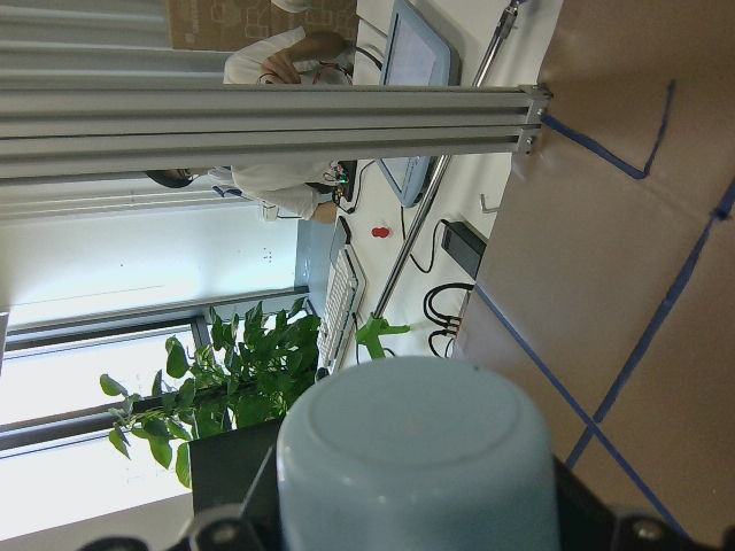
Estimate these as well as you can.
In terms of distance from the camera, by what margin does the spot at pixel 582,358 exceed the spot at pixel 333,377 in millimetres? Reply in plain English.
It's 421 mm farther away.

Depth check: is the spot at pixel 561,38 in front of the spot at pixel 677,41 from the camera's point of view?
nope

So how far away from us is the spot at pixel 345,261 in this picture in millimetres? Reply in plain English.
That's 1315 mm.

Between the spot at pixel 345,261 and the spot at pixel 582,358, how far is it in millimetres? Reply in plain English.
It comes to 819 mm.

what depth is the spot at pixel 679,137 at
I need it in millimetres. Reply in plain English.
About 427 mm from the camera.

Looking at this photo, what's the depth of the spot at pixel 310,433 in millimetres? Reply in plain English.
I'd estimate 115 mm.

